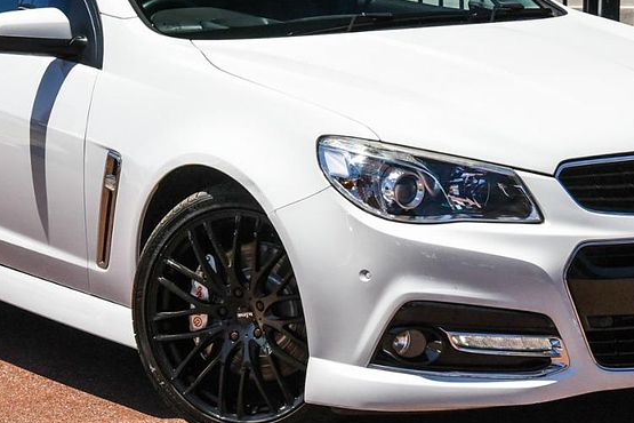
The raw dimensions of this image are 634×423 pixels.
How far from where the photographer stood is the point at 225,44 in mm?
5670

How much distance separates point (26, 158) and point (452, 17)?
1486 millimetres

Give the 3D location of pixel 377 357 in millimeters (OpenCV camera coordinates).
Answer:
(160, 385, 5003)

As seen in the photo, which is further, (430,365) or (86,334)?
(86,334)

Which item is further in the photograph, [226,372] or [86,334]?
[86,334]

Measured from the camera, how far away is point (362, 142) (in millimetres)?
4964

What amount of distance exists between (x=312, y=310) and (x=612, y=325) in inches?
31.4

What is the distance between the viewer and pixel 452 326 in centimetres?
497

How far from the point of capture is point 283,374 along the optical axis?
5217mm

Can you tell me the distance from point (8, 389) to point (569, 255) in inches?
77.0

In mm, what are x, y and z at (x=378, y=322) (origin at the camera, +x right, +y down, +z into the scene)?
(161, 291, 4941)

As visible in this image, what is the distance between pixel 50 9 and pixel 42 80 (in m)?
0.25

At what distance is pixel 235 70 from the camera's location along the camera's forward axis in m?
5.41

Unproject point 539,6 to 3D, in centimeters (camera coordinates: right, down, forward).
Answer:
(78, -72, 657)

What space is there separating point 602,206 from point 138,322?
142 cm

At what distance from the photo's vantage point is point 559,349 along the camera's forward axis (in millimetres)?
4994

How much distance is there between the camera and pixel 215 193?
5250 millimetres

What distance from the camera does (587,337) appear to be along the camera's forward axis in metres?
5.00

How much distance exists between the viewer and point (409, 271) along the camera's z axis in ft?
16.0

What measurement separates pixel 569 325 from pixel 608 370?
20 centimetres

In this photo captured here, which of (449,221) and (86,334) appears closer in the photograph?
(449,221)
